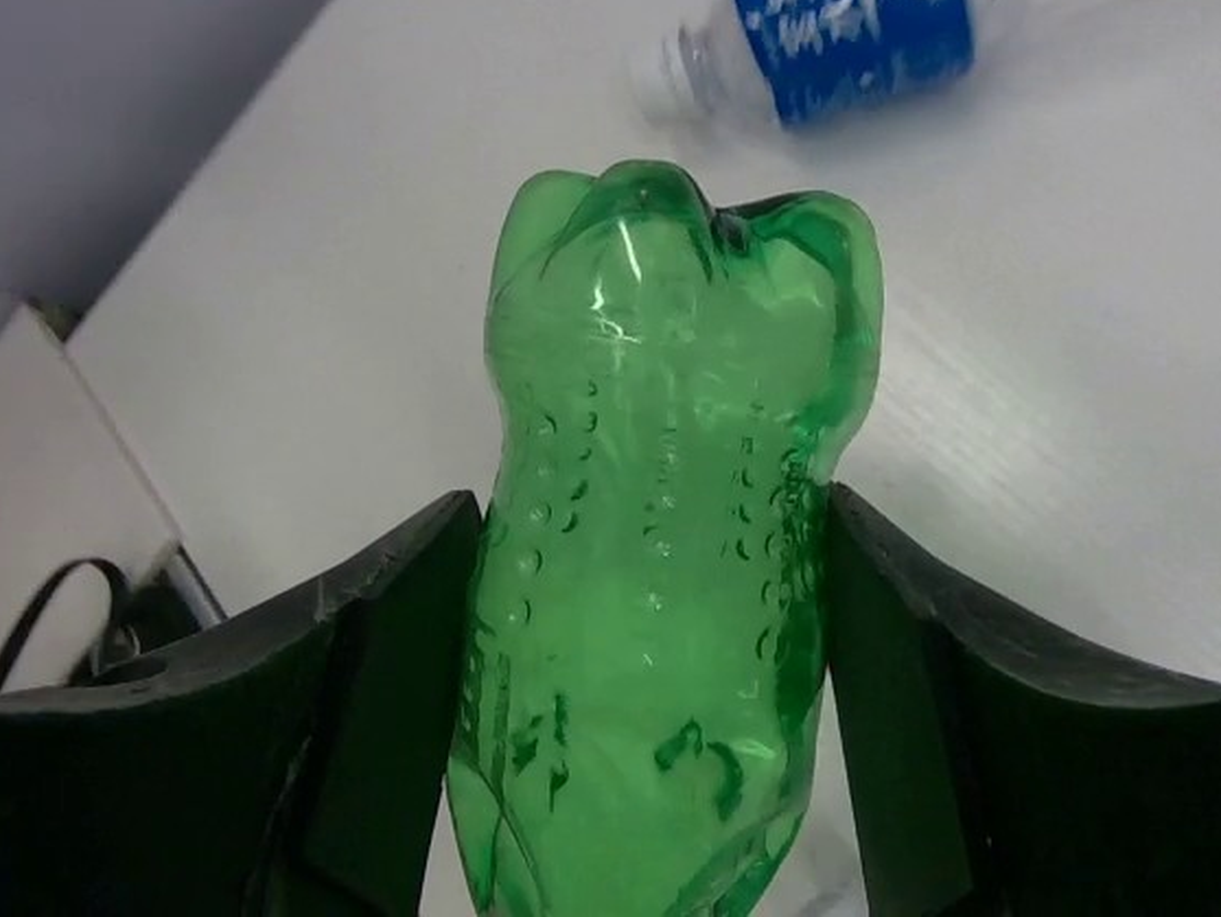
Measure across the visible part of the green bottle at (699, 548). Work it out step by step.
Physical size: about 4.7 cm
Edge pixels: (485, 531), (821, 558)
Apparent size = sqrt((821 - 485)^2 + (558 - 531)^2) = 337 px
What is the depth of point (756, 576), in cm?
11.2
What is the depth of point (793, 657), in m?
0.112
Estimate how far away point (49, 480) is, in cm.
41.8
